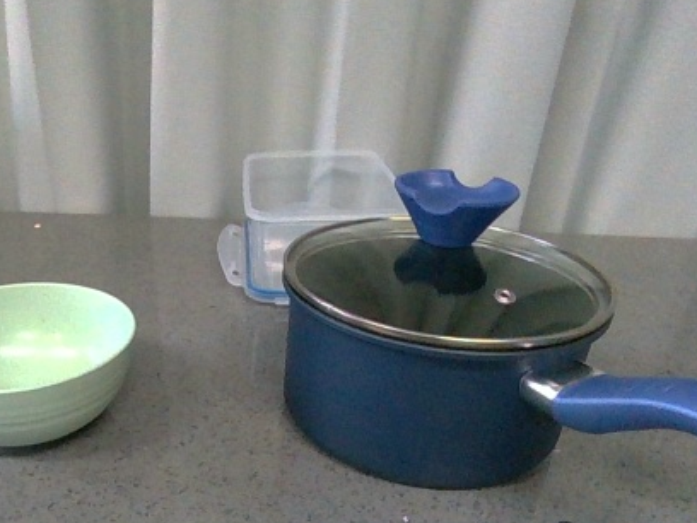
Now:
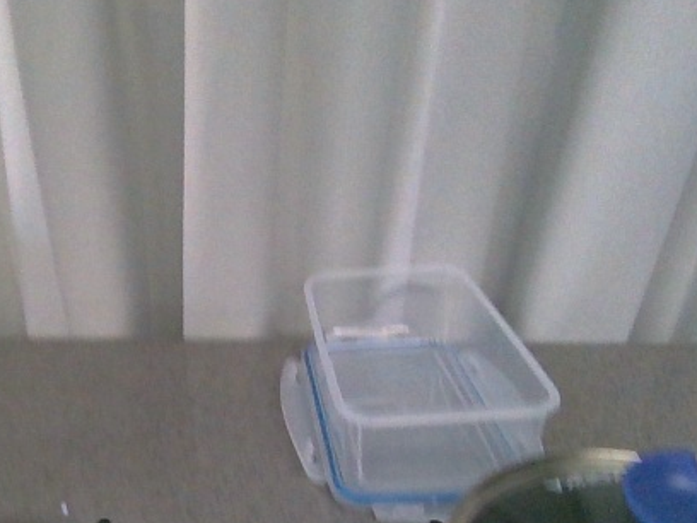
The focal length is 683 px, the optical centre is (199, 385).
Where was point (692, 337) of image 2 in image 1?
[574, 230]
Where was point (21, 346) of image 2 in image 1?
[13, 214]
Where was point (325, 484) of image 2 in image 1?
[241, 286]
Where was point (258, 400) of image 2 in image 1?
[202, 250]
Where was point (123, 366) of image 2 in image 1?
[96, 229]
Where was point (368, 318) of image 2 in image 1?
[302, 201]
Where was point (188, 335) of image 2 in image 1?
[153, 214]
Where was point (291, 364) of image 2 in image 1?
[231, 226]
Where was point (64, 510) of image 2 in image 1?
hidden
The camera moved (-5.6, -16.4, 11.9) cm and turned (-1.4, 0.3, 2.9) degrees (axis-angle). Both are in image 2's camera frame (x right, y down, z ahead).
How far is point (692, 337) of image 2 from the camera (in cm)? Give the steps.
In image 1: (574, 230)
Lens distortion: too large to triangulate
Depth: about 62.2 cm
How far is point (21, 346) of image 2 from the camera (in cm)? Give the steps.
In image 1: (13, 214)
Lens distortion: small
Corrected for the turn = (13, 214) rotated by (1.4, -0.3, -2.9) degrees = (-1, 206)
Parallax in y = 206 - 346 = -140 px
Pixels from centre = 206 - 385 = -179 px
Depth = (focal length * move down - pixels from centre * move ahead) / parallax = (683 * (-16.4) - (-179) * 11.9) / (-140) = (-11201.2 - (-2130.1)) / (-140) = -9071.1 / (-140) = 64.8 cm
